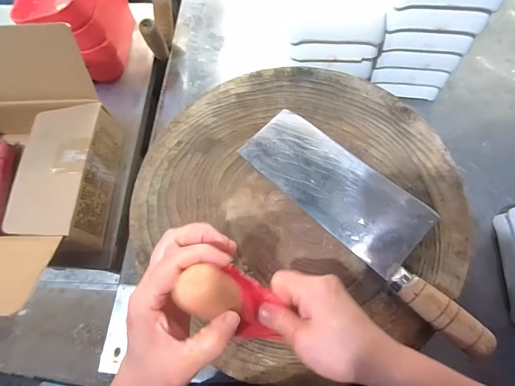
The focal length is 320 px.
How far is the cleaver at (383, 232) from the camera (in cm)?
37.0
